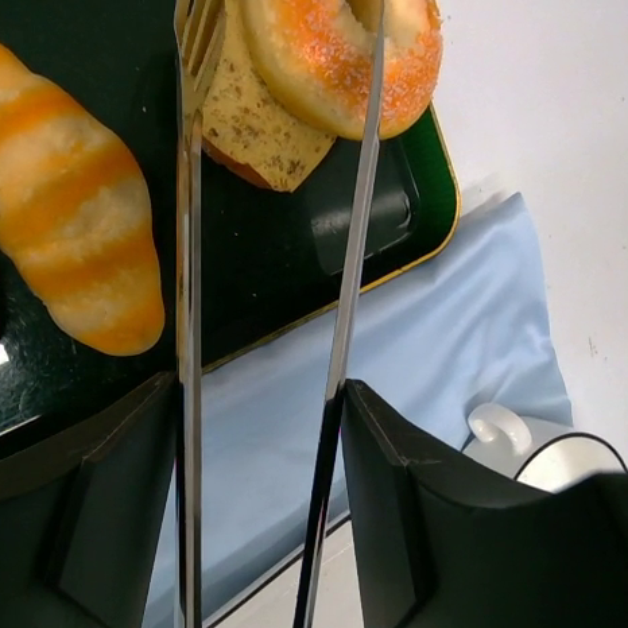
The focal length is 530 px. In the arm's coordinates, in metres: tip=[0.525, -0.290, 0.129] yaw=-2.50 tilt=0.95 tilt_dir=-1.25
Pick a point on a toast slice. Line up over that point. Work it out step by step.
Toast slice: pixel (258, 130)
Spot straight below the gripper: (178, 364)
Gap right in the picture ≈ 0.027 m
Gap up in the picture ≈ 0.101 m
Picture right, in the arm's axes = (cos(yaw), sin(yaw)) = (cos(-2.50), sin(-2.50)) = (-0.801, -0.598)
Picture up, in the arm's axes = (-sin(yaw), cos(yaw)) = (0.598, -0.801)
Move = gap right × picture right + gap up × picture up = 0.027 × (-0.801, -0.598) + 0.101 × (0.598, -0.801) = (0.039, -0.097) m
Goal = tip + move = (0.525, -0.290) + (0.039, -0.097) = (0.564, -0.387) m
Distance to move = √(0.039² + (-0.097)²) = 0.105 m
Lined up before moving (within 0.02 m)? 0.105 ≥ 0.02, so no
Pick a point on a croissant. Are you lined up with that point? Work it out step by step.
Croissant: pixel (50, 182)
Spot straight below the gripper: (178, 364)
Gap right in the picture ≈ -0.054 m
Gap up in the picture ≈ 0.068 m
Picture right, in the arm's axes = (cos(yaw), sin(yaw)) = (cos(-2.50), sin(-2.50)) = (-0.801, -0.598)
Picture up, in the arm's axes = (-sin(yaw), cos(yaw)) = (0.598, -0.801)
Move = gap right × picture right + gap up × picture up = -0.054 × (-0.801, -0.598) + 0.068 × (0.598, -0.801) = (0.084, -0.022) m
Goal = tip + move = (0.525, -0.290) + (0.084, -0.022) = (0.609, -0.312) m
Distance to move = √(0.084² + (-0.022)²) = 0.087 m
Lined up (within 0.02 m)? 0.087 ≥ 0.02, so no
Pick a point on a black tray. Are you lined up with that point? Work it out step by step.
Black tray: pixel (293, 256)
Spot straight below the gripper: (178, 364)
Gap right in the picture ≈ 0.055 m
Gap up in the picture ≈ 0.052 m
Picture right, in the arm's axes = (cos(yaw), sin(yaw)) = (cos(-2.50), sin(-2.50)) = (-0.801, -0.598)
Picture up, in the arm's axes = (-sin(yaw), cos(yaw)) = (0.598, -0.801)
Move = gap right × picture right + gap up × picture up = 0.055 × (-0.801, -0.598) + 0.052 × (0.598, -0.801) = (-0.013, -0.075) m
Goal = tip + move = (0.525, -0.290) + (-0.013, -0.075) = (0.512, -0.365) m
Distance to move = √((-0.013)² + (-0.075)²) = 0.076 m
Lined up (within 0.02 m)? 0.076 ≥ 0.02, so no
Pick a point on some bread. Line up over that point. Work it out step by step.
Bread: pixel (299, 59)
Spot straight below the gripper: (178, 364)
Gap right in the picture ≈ 0.034 m
Gap up in the picture ≈ 0.121 m
Picture right, in the arm's axes = (cos(yaw), sin(yaw)) = (cos(-2.50), sin(-2.50)) = (-0.801, -0.598)
Picture up, in the arm's axes = (-sin(yaw), cos(yaw)) = (0.598, -0.801)
Move = gap right × picture right + gap up × picture up = 0.034 × (-0.801, -0.598) + 0.121 × (0.598, -0.801) = (0.045, -0.117) m
Goal = tip + move = (0.525, -0.290) + (0.045, -0.117) = (0.570, -0.407) m
Distance to move = √(0.045² + (-0.117)²) = 0.125 m
Lined up before moving (within 0.02 m)? 0.125 ≥ 0.02, so no
